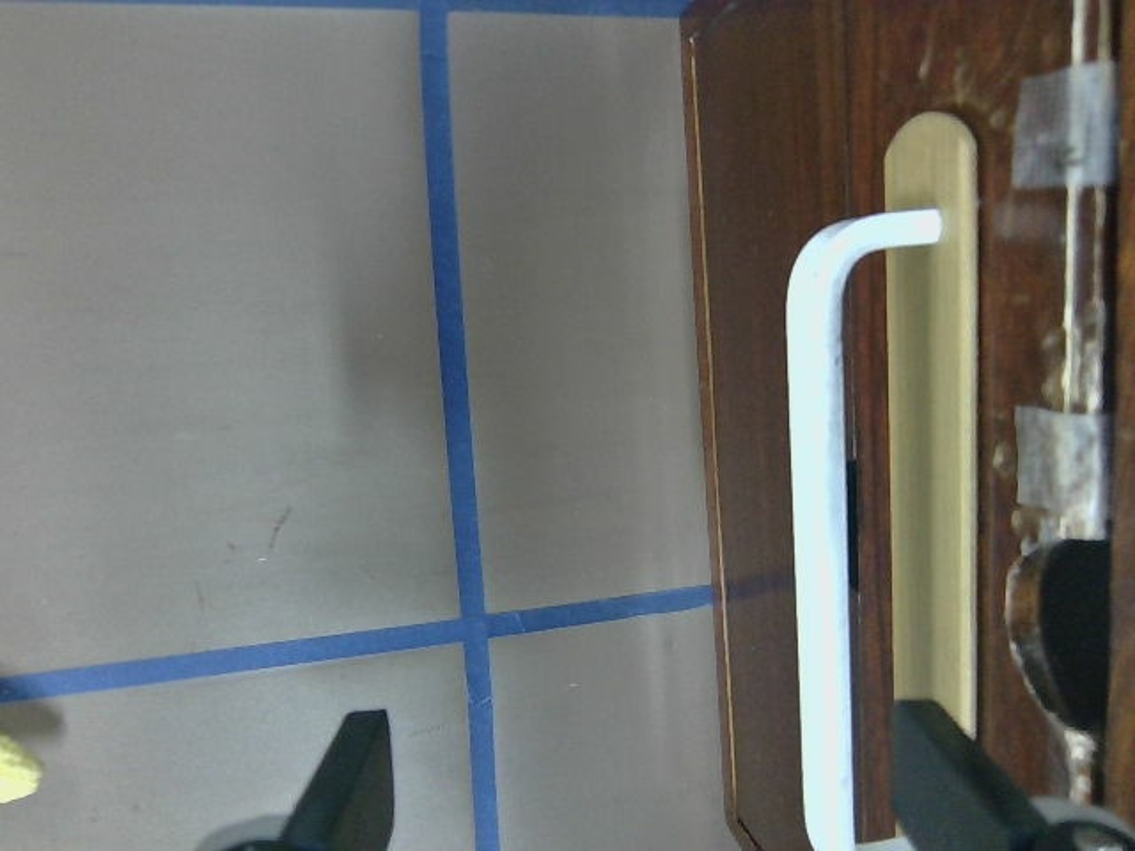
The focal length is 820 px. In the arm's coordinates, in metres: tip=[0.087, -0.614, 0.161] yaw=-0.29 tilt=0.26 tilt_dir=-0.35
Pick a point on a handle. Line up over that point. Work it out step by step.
Handle: at (813, 314)
Spot straight below the gripper: (494, 522)
Error right in the image ≈ 0.059 m
Error up in the image ≈ 0.078 m
Image right, in the arm's axes = (cos(yaw), sin(yaw)) = (cos(-0.29), sin(-0.29)) = (0.958, -0.286)
Image up, in the arm's axes = (-sin(yaw), cos(yaw)) = (0.286, 0.958)
Move = error right × image right + error up × image up = 0.059 × (0.958, -0.286) + 0.078 × (0.286, 0.958) = (0.079, 0.058) m
Target = tip + move = (0.087, -0.614) + (0.079, 0.058) = (0.166, -0.556) m
Length of the move = √(0.079² + 0.058²) = 0.098 m
Lined up before the move (within 0.02 m)? 0.098 ≥ 0.02, so no
